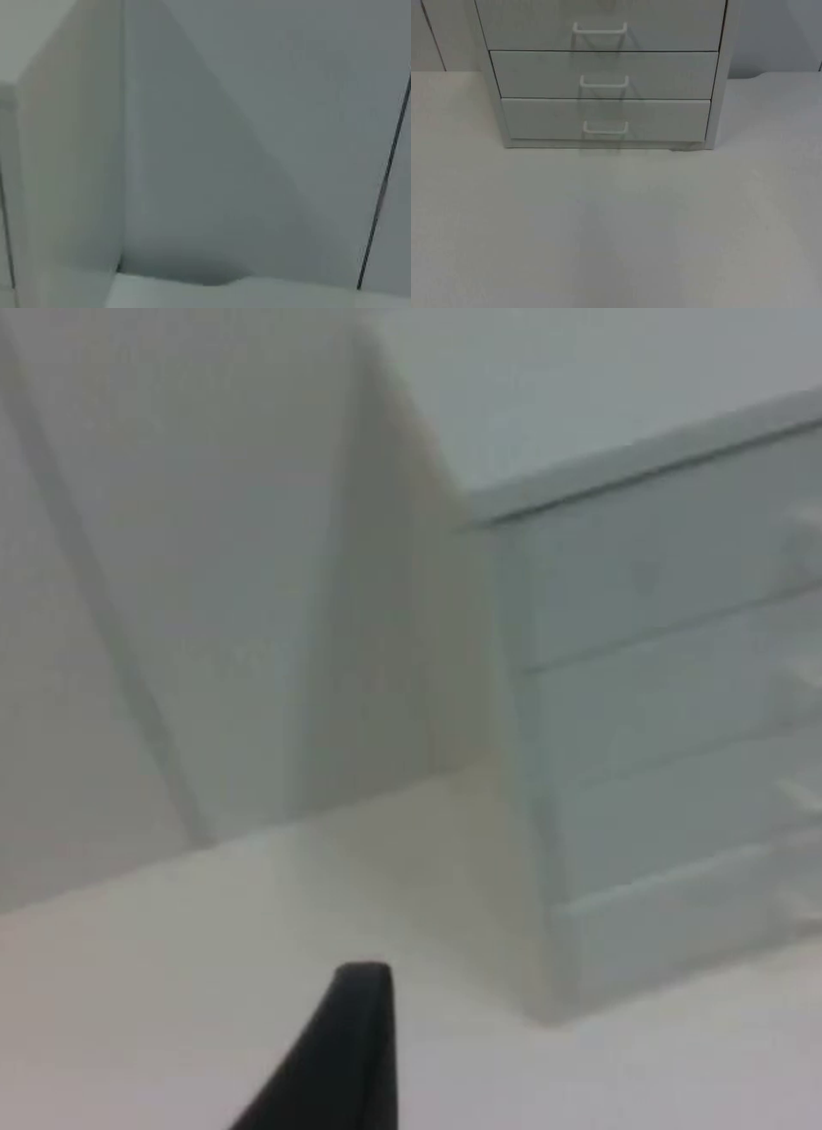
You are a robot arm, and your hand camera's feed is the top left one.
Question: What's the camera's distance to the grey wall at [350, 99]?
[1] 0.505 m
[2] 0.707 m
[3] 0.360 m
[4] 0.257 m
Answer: 2

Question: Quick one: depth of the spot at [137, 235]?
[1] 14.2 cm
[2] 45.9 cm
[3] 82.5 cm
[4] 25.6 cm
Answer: 3

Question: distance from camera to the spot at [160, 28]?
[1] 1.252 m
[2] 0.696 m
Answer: 2

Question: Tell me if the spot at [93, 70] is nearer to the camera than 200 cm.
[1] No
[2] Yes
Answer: 2

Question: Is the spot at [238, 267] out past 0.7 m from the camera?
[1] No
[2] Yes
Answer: 2

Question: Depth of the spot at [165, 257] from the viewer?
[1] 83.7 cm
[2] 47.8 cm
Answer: 1

